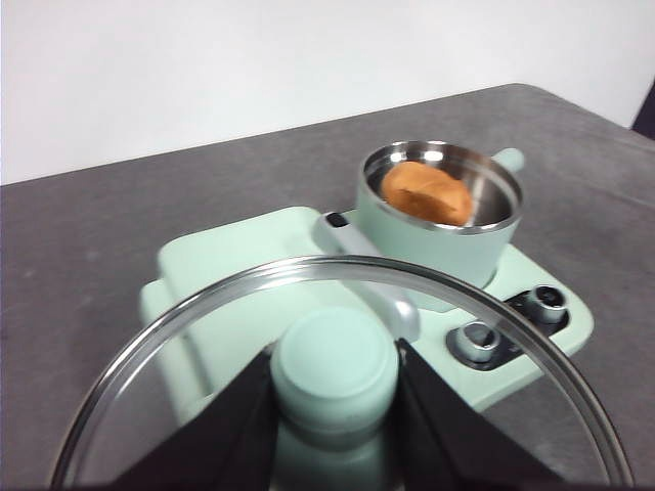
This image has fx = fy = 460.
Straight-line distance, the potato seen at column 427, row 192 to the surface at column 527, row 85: 75.2cm.
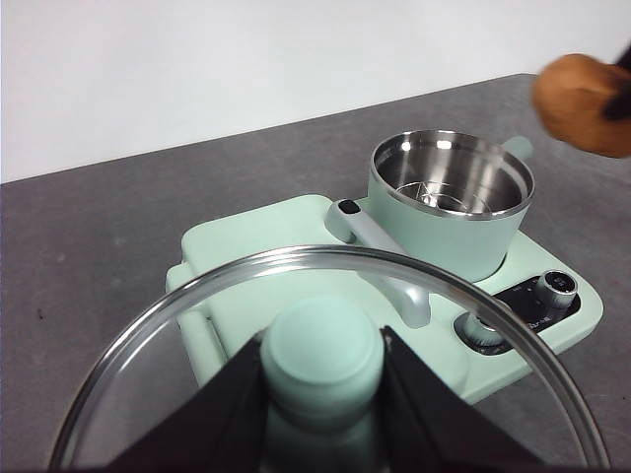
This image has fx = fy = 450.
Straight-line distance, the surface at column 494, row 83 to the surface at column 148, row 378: 91.4cm.
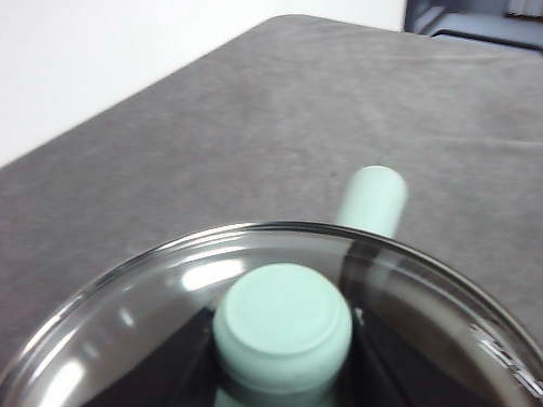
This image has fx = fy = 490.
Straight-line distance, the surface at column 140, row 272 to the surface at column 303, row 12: 77.4cm.
